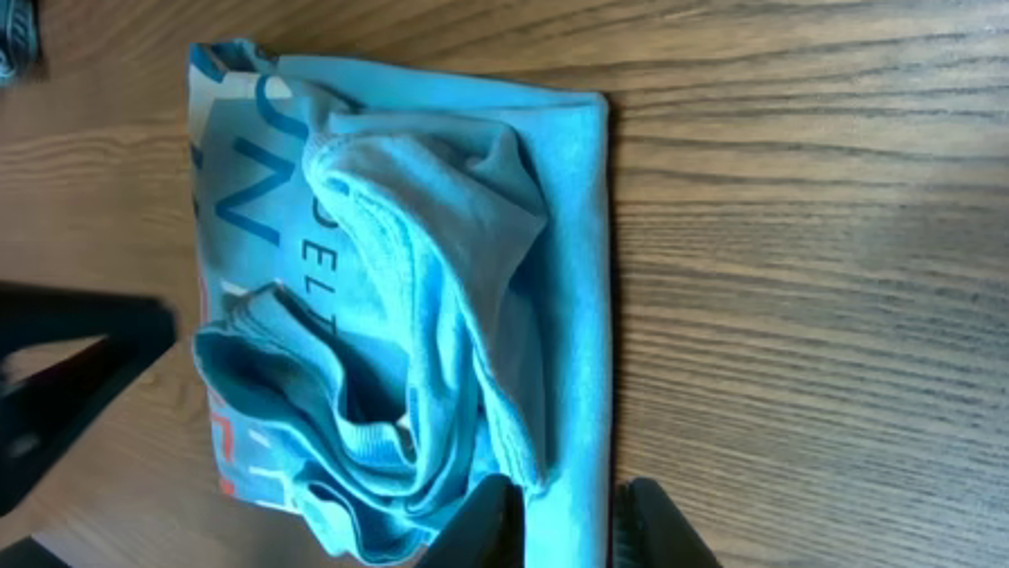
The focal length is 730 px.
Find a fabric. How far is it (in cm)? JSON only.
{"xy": [350, 377], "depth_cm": 27.5}
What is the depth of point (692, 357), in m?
0.226
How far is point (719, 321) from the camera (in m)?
0.217
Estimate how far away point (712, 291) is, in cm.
21.6
